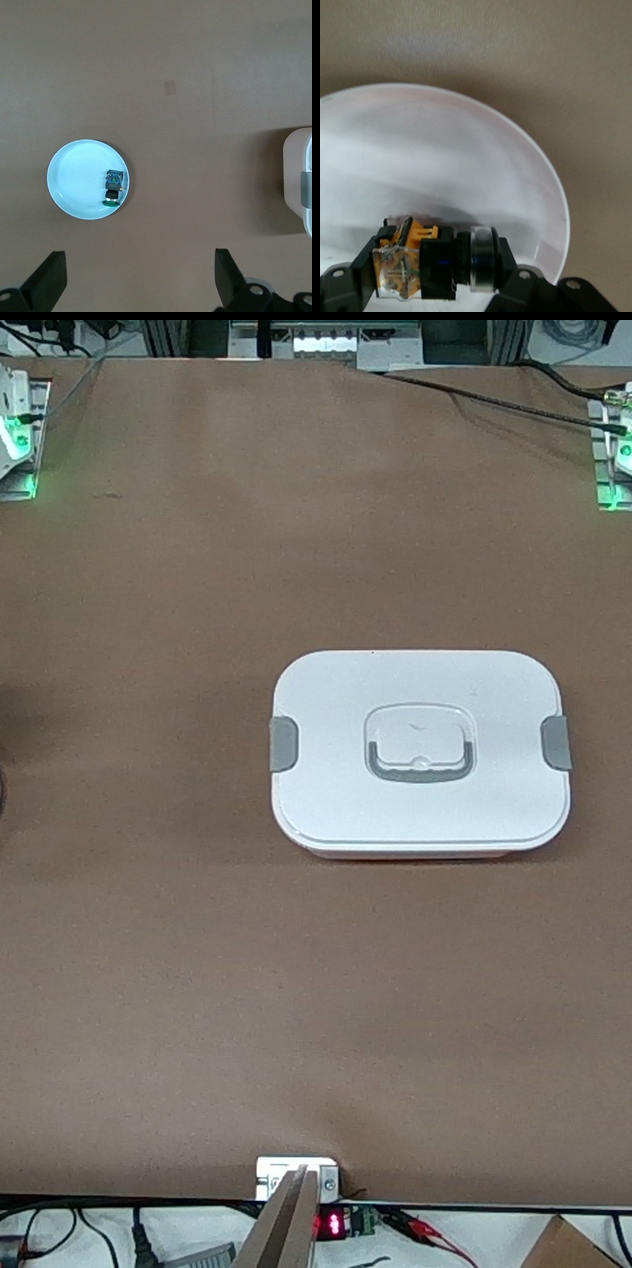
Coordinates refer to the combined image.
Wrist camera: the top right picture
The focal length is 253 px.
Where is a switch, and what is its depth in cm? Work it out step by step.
Position in the image: (406, 260)
Edges: (373, 259), (513, 257)
Span in the image = √((513 − 373)² + (259 − 257)²) = 140 px
True span ≈ 7.1 cm
Depth = focal length × true span / span in the image = 253 × 7.1 / 140 = 12.8 cm
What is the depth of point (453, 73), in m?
0.12
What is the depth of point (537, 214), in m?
0.15
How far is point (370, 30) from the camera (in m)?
0.12
